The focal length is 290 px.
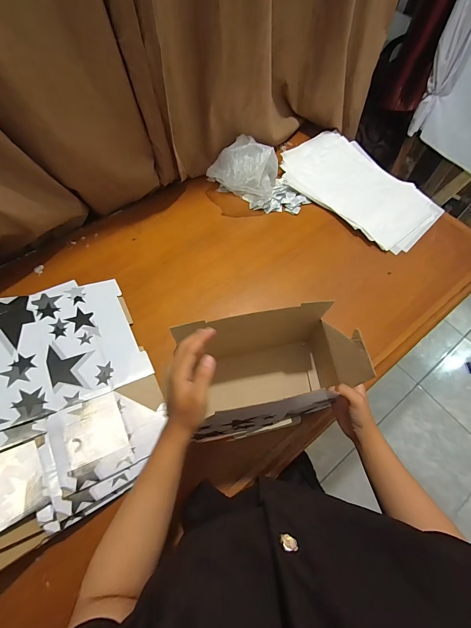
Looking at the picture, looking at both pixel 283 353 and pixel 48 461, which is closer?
pixel 48 461

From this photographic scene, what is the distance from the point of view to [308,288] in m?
0.726

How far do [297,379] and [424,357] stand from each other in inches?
43.30

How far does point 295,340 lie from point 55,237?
0.697 m

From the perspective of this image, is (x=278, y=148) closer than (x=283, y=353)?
No

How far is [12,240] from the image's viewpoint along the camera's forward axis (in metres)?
0.650

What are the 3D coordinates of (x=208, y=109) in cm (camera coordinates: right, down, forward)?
(-6.7, -50.5, 71.6)

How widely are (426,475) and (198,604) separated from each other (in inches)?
53.37

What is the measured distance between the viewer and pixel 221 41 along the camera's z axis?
600mm

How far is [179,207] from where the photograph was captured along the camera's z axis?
0.848 m

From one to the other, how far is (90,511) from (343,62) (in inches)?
45.91

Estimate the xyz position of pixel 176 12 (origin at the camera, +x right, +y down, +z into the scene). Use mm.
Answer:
(-109, -558, 535)

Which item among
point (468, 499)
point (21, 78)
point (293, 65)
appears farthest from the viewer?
point (468, 499)

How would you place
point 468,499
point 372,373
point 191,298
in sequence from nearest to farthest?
point 372,373 → point 191,298 → point 468,499

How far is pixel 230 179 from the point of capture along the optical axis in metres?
0.763

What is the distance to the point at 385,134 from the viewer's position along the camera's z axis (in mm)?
1636

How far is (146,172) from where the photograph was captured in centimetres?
76.5

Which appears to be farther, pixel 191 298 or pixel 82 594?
pixel 191 298

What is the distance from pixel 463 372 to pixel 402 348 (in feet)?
3.325

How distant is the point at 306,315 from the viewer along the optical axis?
63.4 cm

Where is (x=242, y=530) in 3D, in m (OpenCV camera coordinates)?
(0.006, 0.196, 0.262)

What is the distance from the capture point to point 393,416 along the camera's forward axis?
128.9 cm

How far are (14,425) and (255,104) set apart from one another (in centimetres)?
88.9
